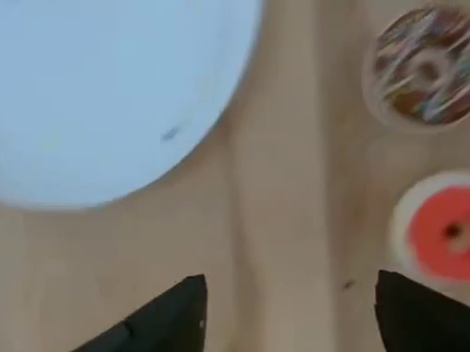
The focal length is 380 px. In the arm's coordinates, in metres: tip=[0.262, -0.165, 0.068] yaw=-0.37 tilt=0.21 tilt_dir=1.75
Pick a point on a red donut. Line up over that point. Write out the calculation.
Red donut: pixel (452, 227)
Where the gripper would land: (291, 226)
Gap right in the image ≈ 0.067 m
Gap up in the image ≈ 0.006 m
Image right, in the arm's axes = (cos(yaw), sin(yaw)) = (cos(-0.37), sin(-0.37)) = (0.932, -0.362)
Image up, in the arm's axes = (-sin(yaw), cos(yaw)) = (0.362, 0.932)
Move = gap right * image right + gap up * image up = 0.067 * (0.932, -0.362) + 0.006 * (0.362, 0.932) = (0.065, -0.019) m
New position = tip + move = (0.262, -0.165) + (0.065, -0.019) = (0.327, -0.184) m
Distance to move = sqrt(0.065^2 + (-0.019)^2) = 0.068 m
Lined up to begin with (within 0.02 m)? 0.068 >= 0.02, so no
